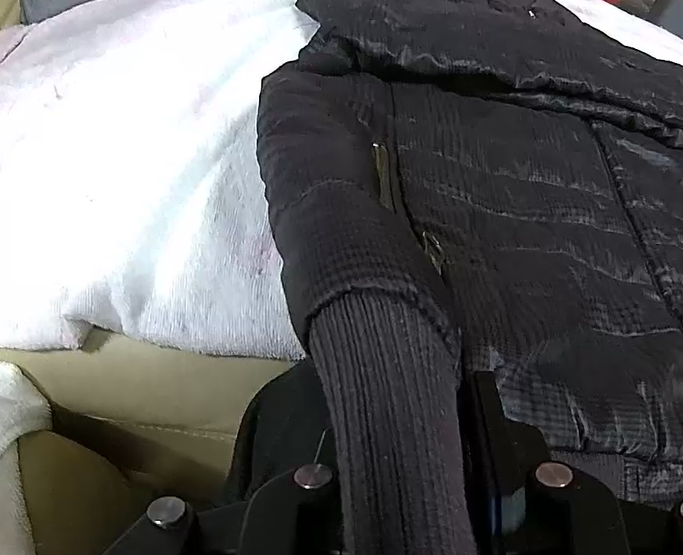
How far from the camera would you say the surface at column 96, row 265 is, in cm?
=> approx. 24.6 centimetres
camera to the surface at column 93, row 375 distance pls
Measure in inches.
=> approx. 9.9 inches
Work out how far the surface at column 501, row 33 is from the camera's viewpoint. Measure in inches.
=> approx. 14.3 inches
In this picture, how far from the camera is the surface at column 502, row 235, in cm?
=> approx. 24.6 centimetres
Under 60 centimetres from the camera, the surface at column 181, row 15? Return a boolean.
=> true
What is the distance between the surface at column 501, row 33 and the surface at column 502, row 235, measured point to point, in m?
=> approx. 0.232 metres
